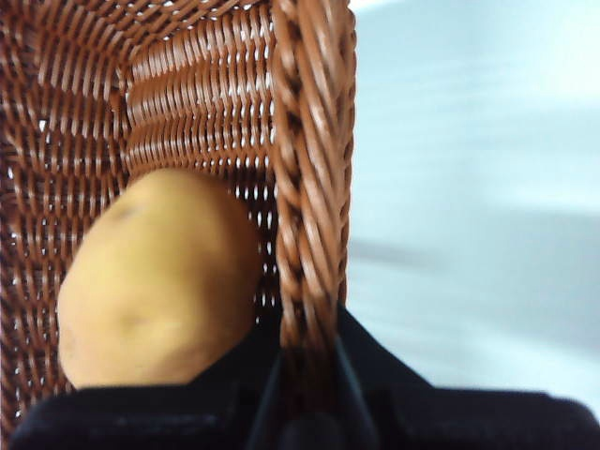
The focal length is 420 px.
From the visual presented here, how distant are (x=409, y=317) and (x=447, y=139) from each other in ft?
0.38

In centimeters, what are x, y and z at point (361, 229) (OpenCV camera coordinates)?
(3.7, 0.4, 29.2)

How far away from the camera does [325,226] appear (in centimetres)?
9.6

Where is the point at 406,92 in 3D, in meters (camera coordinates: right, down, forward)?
(0.069, -0.092, 0.295)

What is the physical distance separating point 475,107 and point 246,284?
19.8cm

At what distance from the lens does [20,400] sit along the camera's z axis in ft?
0.66

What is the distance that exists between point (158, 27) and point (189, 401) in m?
0.19

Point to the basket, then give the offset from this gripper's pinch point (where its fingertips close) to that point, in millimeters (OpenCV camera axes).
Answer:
[308, 169], offset (-1, -42, -27)

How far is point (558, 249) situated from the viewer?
227 mm

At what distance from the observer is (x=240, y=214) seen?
155 mm

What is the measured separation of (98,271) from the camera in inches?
5.21

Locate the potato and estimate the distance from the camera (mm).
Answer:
(156,277), 130 mm

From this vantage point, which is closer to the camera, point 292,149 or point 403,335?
point 292,149

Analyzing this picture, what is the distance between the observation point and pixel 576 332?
215 mm

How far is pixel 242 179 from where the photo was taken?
176mm

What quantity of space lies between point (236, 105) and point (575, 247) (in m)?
0.19

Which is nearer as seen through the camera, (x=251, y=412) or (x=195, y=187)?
(x=251, y=412)

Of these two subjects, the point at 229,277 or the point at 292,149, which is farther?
the point at 229,277

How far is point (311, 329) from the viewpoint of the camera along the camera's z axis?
0.322 feet
